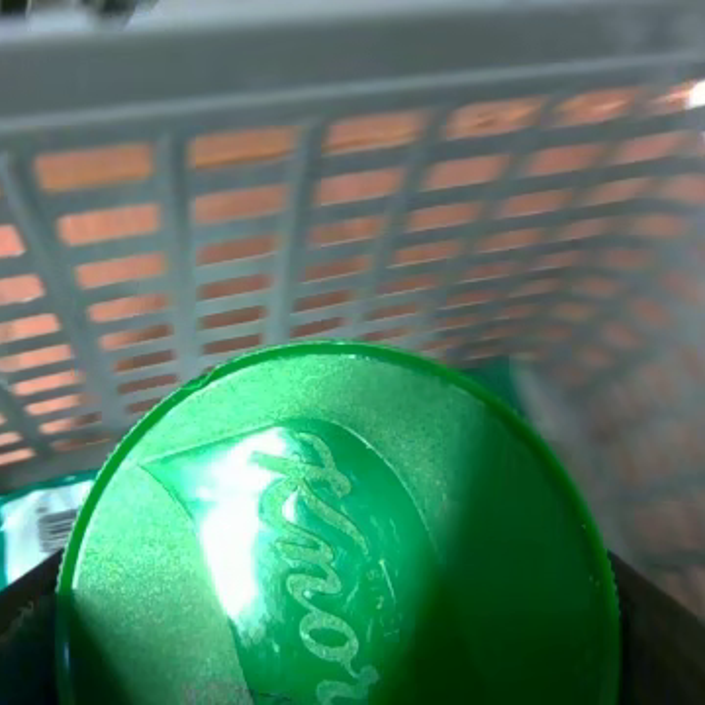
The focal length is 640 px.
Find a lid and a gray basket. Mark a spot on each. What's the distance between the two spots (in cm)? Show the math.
Lid: pixel (335, 549), depth ≈ 7.5 cm
Gray basket: pixel (36, 206), depth ≈ 15.7 cm
Gap in the image plane ≈ 9.4 cm
Depth gap = 15.7 − 7.5 = 8.2 cm
Straight-line distance = √(gap in the image plane² + depth gap²) = √(9.4² + 8.2²) = 12.5 cm
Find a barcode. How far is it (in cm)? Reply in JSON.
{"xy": [53, 521], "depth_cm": 30.3}
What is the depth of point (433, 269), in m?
0.26
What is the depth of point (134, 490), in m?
0.08
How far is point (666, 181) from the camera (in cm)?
24.2
